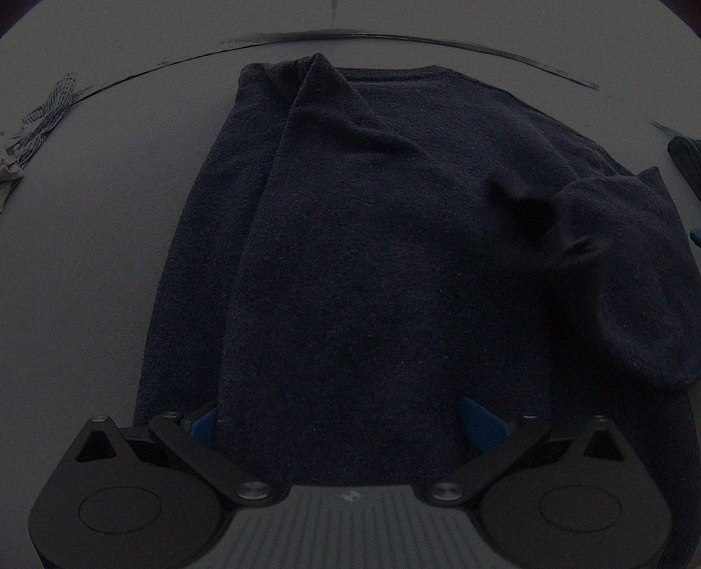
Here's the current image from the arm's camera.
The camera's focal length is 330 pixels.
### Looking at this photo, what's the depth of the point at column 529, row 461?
approx. 7.1 centimeters

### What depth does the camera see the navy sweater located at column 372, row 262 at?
approx. 15.4 centimeters

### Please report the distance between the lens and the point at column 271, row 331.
approx. 13.9 centimeters

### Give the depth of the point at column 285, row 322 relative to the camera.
approx. 14.1 centimeters

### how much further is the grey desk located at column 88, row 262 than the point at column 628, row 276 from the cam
approx. 4.4 centimeters

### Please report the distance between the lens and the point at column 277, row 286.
approx. 14.7 centimeters

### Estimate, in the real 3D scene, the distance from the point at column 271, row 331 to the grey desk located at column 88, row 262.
approx. 17.8 centimeters

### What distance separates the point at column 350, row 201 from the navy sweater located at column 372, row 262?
approx. 4.2 centimeters

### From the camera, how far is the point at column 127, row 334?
approx. 16.1 centimeters

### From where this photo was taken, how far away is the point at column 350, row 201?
approx. 17.4 centimeters

